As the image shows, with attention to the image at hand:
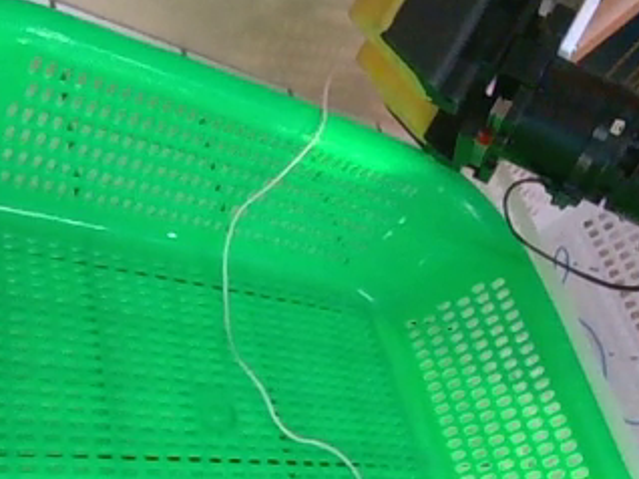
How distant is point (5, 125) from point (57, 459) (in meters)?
0.143

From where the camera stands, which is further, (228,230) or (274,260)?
(274,260)

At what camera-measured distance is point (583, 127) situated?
14.92 inches

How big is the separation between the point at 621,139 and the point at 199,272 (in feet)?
0.717

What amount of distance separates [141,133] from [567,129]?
19.7cm

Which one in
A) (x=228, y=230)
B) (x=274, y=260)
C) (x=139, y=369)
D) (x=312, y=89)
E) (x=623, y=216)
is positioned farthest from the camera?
(x=312, y=89)

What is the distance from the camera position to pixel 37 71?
319 millimetres

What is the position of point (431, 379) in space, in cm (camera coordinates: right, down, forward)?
(6.7, 8.5, 49.3)

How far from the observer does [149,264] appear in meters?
0.409

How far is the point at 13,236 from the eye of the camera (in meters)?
0.359

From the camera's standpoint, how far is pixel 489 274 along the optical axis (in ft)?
1.610

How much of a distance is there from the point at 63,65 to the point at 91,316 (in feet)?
0.383

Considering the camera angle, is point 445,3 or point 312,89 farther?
point 312,89

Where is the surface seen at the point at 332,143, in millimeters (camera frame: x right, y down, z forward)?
(6, -50, 420)

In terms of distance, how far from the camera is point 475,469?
1.504ft

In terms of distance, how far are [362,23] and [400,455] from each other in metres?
0.239

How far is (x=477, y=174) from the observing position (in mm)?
449

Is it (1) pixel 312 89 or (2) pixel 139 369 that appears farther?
(1) pixel 312 89

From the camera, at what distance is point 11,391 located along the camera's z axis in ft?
1.038

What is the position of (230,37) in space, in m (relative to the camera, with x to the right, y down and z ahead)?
(-0.063, -0.141, 0.555)

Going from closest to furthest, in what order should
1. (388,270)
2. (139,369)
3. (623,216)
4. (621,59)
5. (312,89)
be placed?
(139,369), (623,216), (388,270), (312,89), (621,59)

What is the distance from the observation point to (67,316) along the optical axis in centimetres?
35.6

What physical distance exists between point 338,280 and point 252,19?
0.192 m
